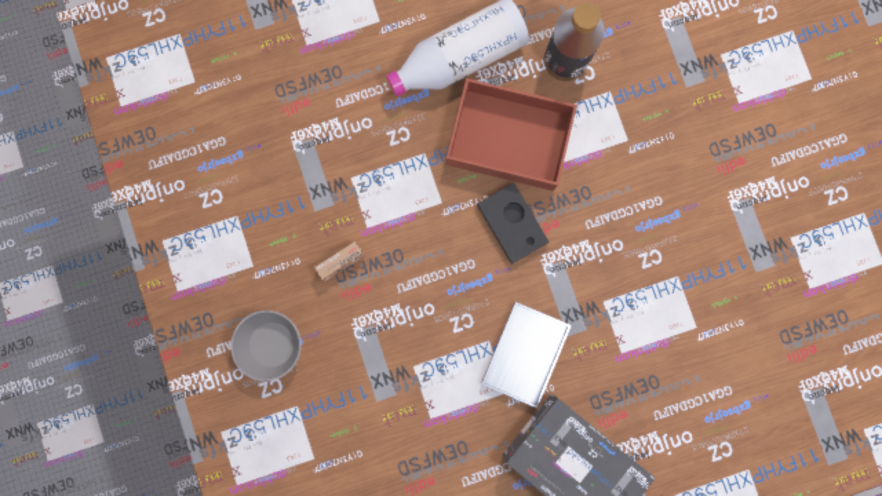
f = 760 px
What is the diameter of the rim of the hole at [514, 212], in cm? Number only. 2.7
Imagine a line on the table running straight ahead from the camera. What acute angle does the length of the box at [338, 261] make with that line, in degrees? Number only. 59
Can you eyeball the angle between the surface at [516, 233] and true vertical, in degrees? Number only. 90
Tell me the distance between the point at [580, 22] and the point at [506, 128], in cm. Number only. 18.0
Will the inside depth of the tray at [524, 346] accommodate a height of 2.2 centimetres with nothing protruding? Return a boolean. False
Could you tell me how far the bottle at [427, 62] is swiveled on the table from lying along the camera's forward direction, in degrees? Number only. 64
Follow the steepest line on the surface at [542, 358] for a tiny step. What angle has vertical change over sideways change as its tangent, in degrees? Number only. 0
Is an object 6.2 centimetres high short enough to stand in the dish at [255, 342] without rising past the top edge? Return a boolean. False
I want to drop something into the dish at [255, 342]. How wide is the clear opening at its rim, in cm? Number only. 8.1
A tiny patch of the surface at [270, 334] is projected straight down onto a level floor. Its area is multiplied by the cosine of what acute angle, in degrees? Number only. 0
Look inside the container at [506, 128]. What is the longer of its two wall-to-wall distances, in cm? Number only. 13.4
